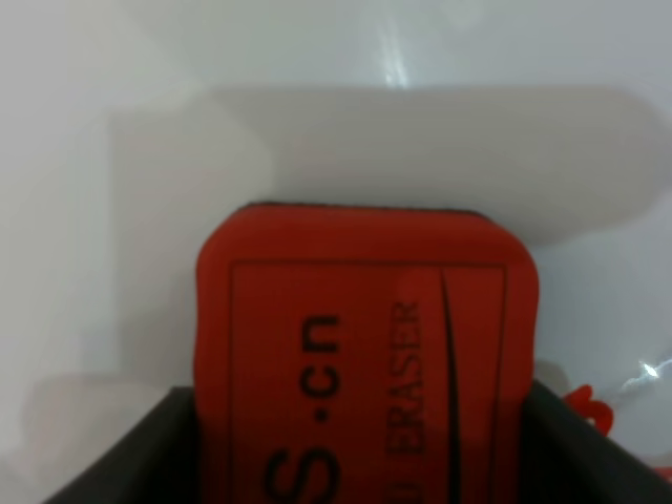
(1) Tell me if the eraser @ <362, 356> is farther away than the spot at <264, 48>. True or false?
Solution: False
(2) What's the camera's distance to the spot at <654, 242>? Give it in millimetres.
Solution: Roughly 140 millimetres.
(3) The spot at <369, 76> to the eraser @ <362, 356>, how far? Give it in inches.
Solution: They're about 2.3 inches apart.
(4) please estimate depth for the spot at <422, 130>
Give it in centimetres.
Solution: Looks like 13.1 centimetres.
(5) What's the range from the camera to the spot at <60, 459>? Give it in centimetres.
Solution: 14.0 centimetres or so.
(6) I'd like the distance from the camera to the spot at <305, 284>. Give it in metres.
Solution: Looks like 0.101 metres.
